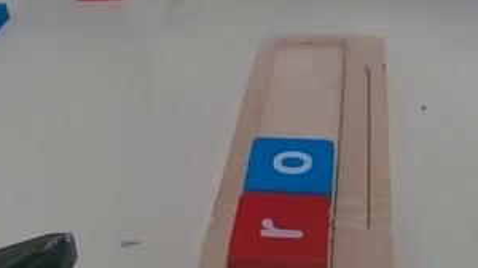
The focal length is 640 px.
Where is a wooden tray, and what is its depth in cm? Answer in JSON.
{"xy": [301, 72], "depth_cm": 33.1}
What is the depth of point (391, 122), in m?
0.297
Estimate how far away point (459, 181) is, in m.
0.261
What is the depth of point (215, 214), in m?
0.253
